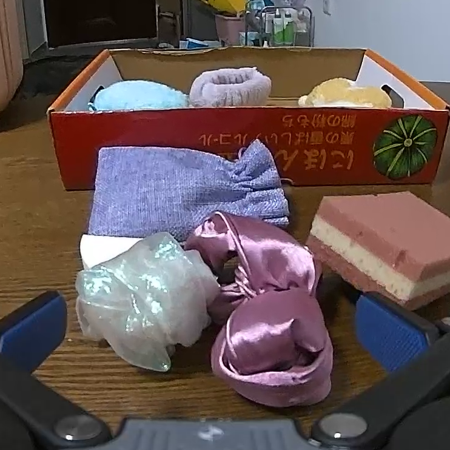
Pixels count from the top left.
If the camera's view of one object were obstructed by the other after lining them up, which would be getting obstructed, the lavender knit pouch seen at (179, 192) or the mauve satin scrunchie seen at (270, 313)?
The lavender knit pouch

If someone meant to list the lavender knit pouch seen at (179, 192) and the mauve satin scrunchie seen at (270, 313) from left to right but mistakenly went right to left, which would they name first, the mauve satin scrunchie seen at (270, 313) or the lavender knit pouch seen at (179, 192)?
The mauve satin scrunchie

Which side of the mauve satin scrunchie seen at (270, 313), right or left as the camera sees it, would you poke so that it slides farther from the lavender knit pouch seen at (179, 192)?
Left

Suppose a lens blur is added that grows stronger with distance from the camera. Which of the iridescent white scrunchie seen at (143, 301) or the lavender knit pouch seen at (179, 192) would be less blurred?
The iridescent white scrunchie

